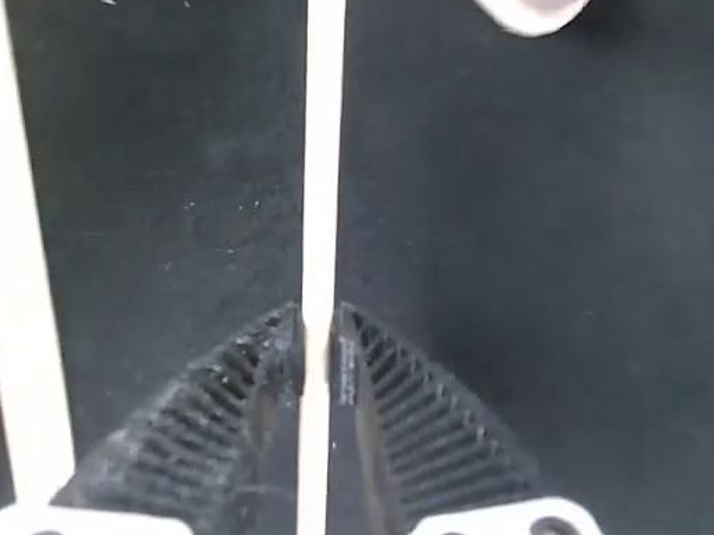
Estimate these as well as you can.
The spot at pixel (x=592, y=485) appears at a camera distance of 8.9 inches.
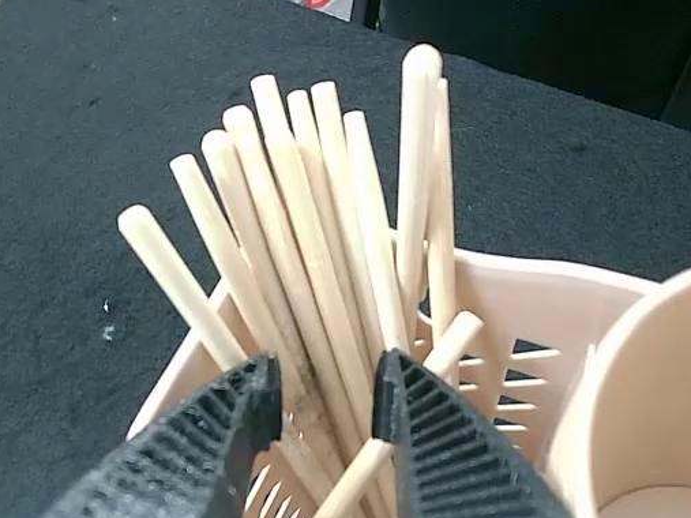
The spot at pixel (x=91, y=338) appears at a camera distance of 11.8 inches.
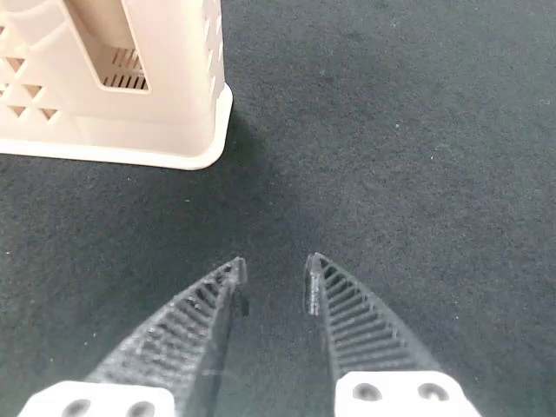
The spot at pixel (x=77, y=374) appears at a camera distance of 6.8 inches.
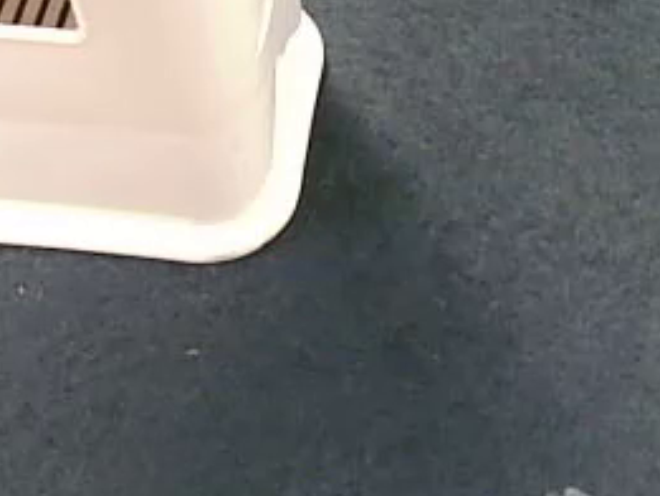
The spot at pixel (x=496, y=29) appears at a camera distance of 9.8 inches.
